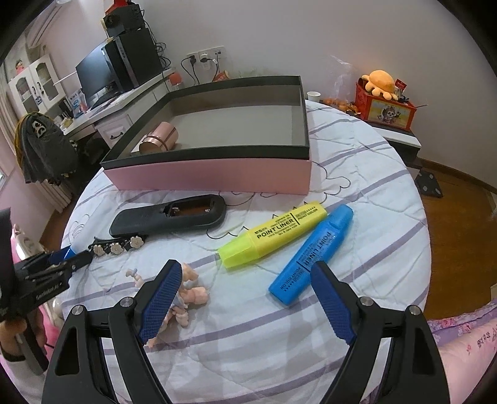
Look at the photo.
Operator: More than 0.01 meters wide: is that true of the yellow highlighter @ (261, 240)? Write 1 for yes and 0 for no.
Robot: 1
Operator: dist the red box @ (396, 114) to the yellow highlighter @ (261, 240)? A rough figure will do.
Robot: approximately 1.07 meters
